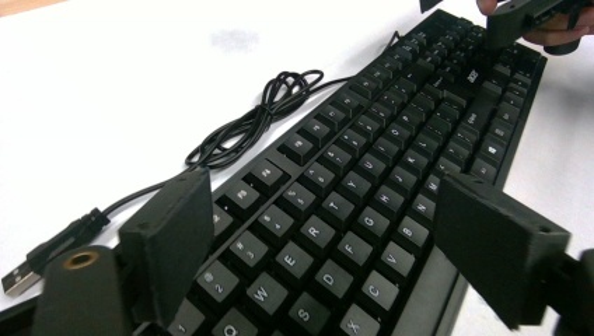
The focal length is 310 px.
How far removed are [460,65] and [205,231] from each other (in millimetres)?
277

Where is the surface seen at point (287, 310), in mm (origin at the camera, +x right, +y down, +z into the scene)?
(-4, 60, 129)

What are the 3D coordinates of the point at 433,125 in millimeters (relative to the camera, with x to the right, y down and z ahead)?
(96, -30, 214)

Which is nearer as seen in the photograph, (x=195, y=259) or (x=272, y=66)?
(x=195, y=259)

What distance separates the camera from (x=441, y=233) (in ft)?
0.303

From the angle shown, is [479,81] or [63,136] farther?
[479,81]

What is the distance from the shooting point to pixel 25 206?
0.158 metres

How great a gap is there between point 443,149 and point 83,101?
25.0cm

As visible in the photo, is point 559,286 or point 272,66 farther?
point 272,66

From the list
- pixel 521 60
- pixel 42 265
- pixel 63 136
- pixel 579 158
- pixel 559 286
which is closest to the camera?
pixel 559 286

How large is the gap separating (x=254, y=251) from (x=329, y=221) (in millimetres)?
43

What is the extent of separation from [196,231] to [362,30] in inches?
12.24

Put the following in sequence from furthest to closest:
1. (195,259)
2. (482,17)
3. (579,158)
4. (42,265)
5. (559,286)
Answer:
(482,17), (579,158), (42,265), (195,259), (559,286)

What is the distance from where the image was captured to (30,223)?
153mm

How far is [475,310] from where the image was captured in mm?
155

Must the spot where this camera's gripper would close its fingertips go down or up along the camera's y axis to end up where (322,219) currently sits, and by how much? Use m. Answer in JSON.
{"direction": "down", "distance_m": 0.019}

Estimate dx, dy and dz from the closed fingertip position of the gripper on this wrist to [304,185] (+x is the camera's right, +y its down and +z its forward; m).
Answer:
(-0.005, 0.002, 0.056)

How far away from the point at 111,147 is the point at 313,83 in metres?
0.146

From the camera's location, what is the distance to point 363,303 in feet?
0.443

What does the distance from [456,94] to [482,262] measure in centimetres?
20.2

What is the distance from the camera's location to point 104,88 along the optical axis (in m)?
0.221

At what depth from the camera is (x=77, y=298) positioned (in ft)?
0.172

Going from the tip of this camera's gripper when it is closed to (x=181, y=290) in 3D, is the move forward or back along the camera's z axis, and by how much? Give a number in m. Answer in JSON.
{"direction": "back", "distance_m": 0.037}

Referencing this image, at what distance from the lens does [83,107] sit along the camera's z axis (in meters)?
0.207

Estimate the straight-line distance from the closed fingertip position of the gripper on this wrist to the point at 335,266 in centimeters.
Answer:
4.7

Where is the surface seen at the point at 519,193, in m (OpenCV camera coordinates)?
(0.155, 0.018, 0.210)

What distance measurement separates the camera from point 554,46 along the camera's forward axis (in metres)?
0.268
